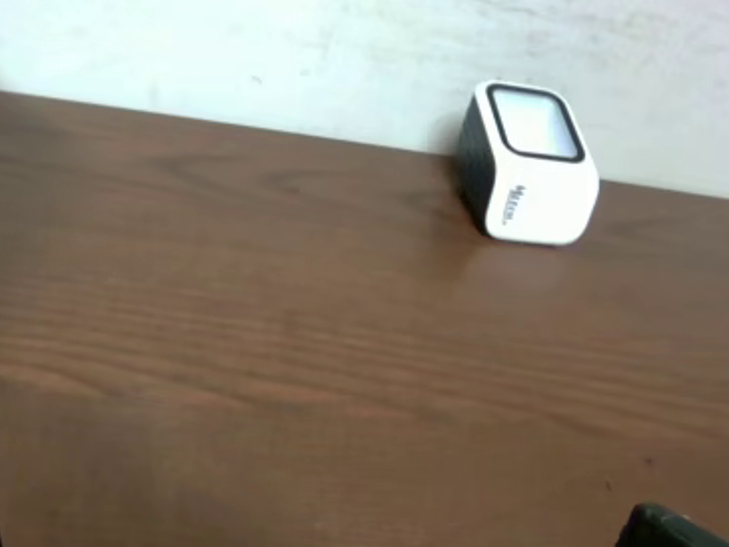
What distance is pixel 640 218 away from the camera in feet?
2.031

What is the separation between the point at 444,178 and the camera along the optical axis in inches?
23.32

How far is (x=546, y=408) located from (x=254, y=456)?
0.172m

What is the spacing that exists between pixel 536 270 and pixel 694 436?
0.524 ft

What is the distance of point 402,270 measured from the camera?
17.85 inches

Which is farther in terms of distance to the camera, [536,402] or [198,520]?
[536,402]

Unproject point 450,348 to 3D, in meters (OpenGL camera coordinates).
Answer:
(0.051, -0.046, -0.397)

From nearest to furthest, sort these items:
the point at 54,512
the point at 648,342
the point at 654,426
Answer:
the point at 54,512 → the point at 654,426 → the point at 648,342

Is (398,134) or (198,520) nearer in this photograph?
(198,520)

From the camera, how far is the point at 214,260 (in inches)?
16.23

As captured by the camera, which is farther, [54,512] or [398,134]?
[398,134]

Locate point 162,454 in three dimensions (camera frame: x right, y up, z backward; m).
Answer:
(-0.092, -0.082, -0.283)

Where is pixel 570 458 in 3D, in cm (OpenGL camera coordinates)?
(10.7, -9.7, -34.6)

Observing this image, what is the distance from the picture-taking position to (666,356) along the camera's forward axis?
0.445 metres

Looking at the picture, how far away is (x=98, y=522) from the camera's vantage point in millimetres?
248

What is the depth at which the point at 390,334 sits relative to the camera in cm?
39.4

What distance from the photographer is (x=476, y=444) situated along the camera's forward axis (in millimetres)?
337

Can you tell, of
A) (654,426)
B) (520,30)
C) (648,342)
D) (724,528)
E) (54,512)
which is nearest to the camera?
(54,512)

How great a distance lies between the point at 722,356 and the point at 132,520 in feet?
1.308

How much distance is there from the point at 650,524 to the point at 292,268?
0.349 meters

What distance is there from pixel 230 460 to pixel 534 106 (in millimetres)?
386

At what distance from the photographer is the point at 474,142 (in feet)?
1.773

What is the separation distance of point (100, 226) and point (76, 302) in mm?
79
